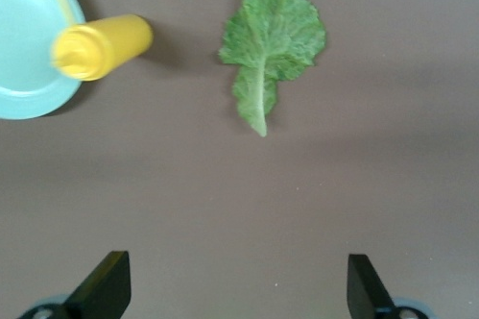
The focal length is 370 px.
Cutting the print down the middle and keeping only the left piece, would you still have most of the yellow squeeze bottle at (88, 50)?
yes
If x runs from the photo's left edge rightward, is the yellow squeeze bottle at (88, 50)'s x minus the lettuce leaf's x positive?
no
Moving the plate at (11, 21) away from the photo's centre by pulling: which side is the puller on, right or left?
left
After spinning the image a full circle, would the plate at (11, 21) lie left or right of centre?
left
